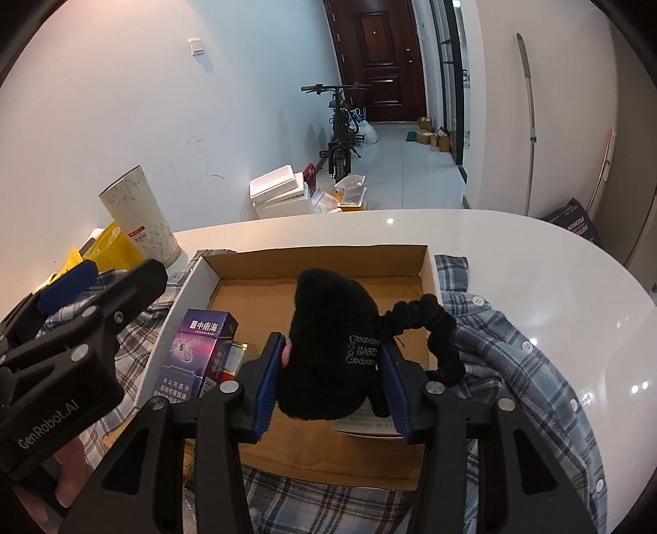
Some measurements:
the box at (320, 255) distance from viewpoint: 232 millimeters
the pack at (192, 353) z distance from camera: 174 millimeters
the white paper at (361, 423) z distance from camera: 116 millimeters
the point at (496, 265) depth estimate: 241 millimeters
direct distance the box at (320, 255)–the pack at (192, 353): 142 millimeters
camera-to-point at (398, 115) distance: 3105 millimeters
